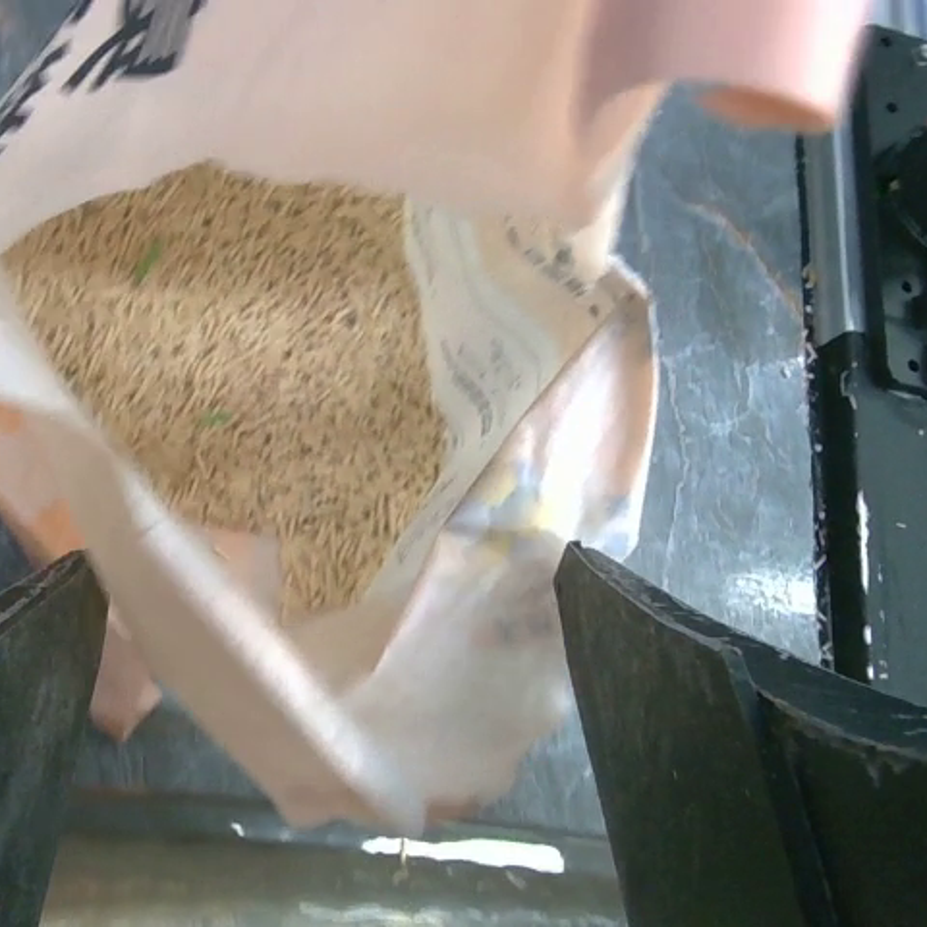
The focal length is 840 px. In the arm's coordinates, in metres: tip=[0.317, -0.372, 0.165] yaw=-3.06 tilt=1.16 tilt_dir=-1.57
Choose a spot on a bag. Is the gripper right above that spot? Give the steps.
Bag: pixel (352, 696)
Where the gripper would land: (257, 633)
Offset right in the picture ≈ 0.000 m
Offset up in the picture ≈ -0.021 m
Picture right, in the arm's axes = (cos(yaw), sin(yaw)) = (cos(-3.06), sin(-3.06)) = (-0.997, -0.082)
Picture up, in the arm's axes = (-sin(yaw), cos(yaw)) = (0.082, -0.997)
Move = offset right × picture right + offset up × picture up = 0.000 × (-0.997, -0.082) + (-0.021) × (0.082, -0.997) = (-0.002, 0.021) m
New position = tip + move = (0.317, -0.372) + (-0.002, 0.021) = (0.315, -0.351) m
Distance to move = √((-0.002)² + 0.021²) = 0.021 m
Lined up (within 0.02 m)? 0.021 ≥ 0.02, so no
